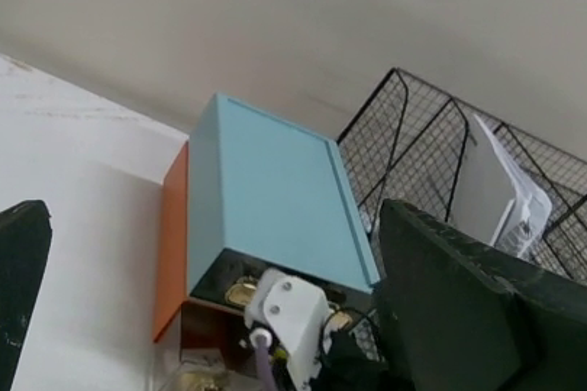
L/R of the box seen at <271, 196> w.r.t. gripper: right
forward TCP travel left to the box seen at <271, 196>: 21.8 cm
